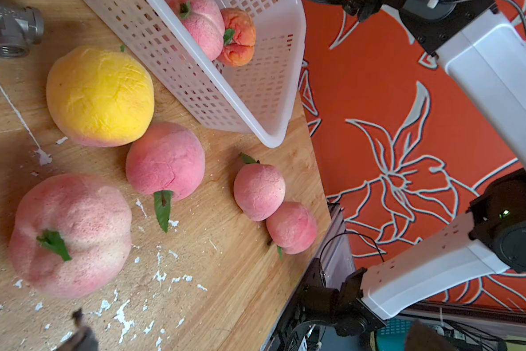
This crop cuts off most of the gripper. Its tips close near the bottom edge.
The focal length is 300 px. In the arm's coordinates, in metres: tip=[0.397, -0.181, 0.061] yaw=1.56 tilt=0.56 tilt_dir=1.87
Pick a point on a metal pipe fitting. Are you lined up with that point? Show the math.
Metal pipe fitting: at (8, 27)
Going straight down, the gripper lands at: (120, 164)
Gap right in the image: about -0.063 m
Gap up in the image: about 0.105 m
Image right, in the arm's axes = (cos(yaw), sin(yaw)) = (cos(1.56), sin(1.56)) = (0.011, 1.000)
Image up, in the arm's axes = (-sin(yaw), cos(yaw)) = (-1.000, 0.011)
Move = gap right * image right + gap up * image up = -0.063 * (0.011, 1.000) + 0.105 * (-1.000, 0.011) = (-0.106, -0.062) m
New position = tip + move = (0.397, -0.181) + (-0.106, -0.062) = (0.291, -0.243) m
Length of the move = sqrt((-0.106)^2 + (-0.062)^2) = 0.123 m
Lined up (within 0.02 m)? 0.123 >= 0.02, so no
